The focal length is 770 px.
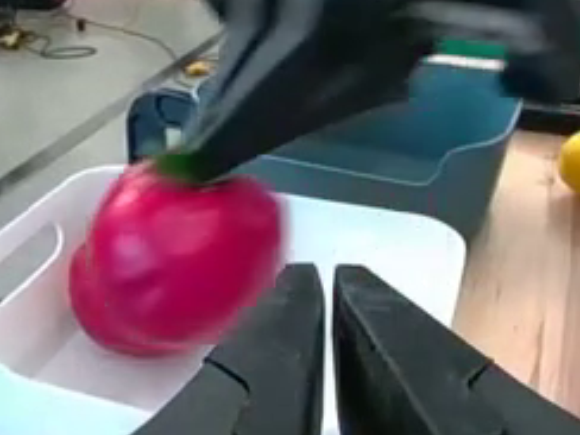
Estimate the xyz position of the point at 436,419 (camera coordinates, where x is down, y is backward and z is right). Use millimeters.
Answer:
(17, -66, 12)

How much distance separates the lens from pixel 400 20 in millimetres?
246

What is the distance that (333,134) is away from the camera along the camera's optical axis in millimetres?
596

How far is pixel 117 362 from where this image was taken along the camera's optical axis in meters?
0.370

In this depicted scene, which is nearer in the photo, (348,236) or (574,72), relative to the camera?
(574,72)

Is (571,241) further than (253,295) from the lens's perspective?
Yes

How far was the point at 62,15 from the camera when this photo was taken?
4.333 meters

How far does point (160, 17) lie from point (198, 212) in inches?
167.58

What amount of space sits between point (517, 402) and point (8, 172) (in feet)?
8.816

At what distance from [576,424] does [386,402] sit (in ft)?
0.059

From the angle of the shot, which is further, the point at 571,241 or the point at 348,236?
the point at 571,241

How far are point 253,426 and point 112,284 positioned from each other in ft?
0.624

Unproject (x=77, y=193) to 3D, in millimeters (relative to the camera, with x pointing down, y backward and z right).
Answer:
(-12, -373, -104)

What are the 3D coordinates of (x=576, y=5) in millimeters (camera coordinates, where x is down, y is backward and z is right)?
(-59, -214, 80)

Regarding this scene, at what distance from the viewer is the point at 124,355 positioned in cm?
37.0

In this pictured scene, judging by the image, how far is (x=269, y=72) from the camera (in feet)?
0.809

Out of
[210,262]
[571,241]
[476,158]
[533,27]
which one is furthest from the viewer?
[571,241]

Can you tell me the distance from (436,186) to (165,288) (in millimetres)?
232

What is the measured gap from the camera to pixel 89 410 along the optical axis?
0.928ft

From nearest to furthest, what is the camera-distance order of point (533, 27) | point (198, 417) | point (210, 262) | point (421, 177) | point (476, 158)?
1. point (198, 417)
2. point (533, 27)
3. point (210, 262)
4. point (476, 158)
5. point (421, 177)

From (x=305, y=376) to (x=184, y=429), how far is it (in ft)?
0.046

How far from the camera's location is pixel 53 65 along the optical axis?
3536 mm

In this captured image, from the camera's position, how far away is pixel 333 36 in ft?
0.814
